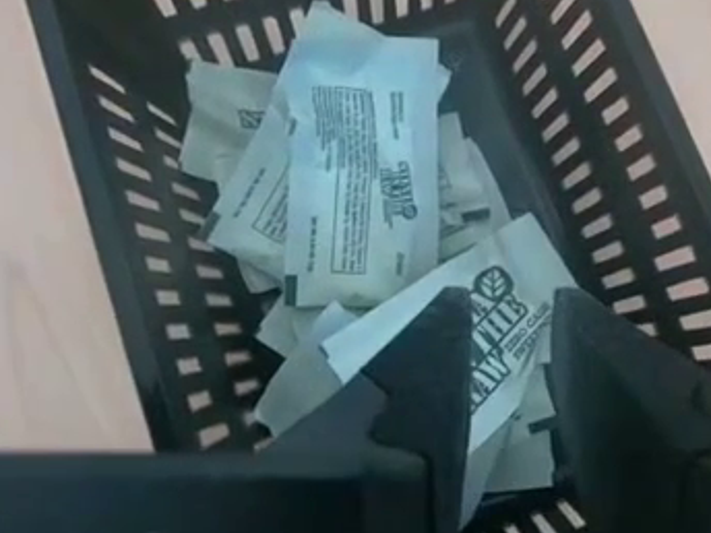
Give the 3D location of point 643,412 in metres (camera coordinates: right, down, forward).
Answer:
(0.031, 0.016, 0.069)

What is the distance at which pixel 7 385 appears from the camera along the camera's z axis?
0.177 meters

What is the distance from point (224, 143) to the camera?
170 mm

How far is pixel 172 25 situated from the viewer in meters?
0.156

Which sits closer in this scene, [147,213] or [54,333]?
[147,213]

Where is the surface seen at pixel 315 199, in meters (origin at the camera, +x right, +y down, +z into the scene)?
(-0.009, -0.016, 0.160)

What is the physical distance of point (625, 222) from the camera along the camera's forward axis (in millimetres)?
149

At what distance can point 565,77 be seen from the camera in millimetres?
153

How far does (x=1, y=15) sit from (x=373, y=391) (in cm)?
17.5

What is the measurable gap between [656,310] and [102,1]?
0.447ft

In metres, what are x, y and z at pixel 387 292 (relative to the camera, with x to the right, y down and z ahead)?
(0.008, 0.006, 0.162)

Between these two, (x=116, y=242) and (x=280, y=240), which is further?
(x=280, y=240)

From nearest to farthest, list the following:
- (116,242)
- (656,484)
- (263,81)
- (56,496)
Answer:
1. (56,496)
2. (656,484)
3. (116,242)
4. (263,81)

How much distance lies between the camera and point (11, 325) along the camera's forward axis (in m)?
0.179

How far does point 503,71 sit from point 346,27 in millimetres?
50

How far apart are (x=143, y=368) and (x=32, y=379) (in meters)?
0.070

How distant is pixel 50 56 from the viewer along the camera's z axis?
0.131 m

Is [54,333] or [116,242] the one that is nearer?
[116,242]

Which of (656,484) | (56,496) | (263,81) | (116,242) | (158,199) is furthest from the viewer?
(263,81)

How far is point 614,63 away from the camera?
135 millimetres

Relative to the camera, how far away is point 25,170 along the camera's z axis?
18.5cm

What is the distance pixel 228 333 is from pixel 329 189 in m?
0.040
